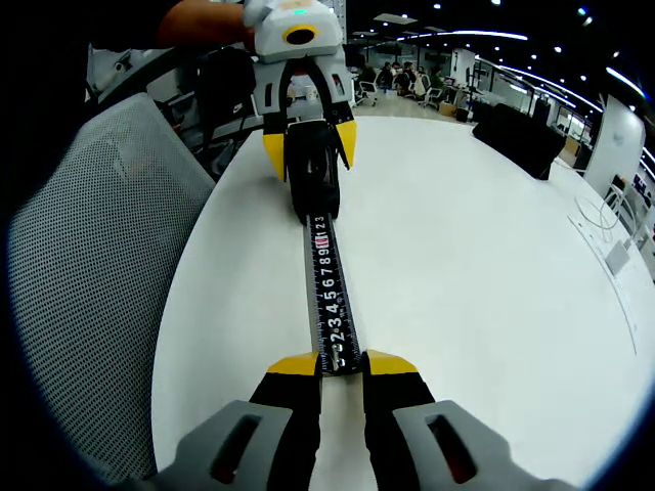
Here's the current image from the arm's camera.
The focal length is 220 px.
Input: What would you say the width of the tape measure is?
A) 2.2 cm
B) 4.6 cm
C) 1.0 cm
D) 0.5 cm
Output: A) 2.2 cm
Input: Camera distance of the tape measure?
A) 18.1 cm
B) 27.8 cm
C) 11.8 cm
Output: C) 11.8 cm
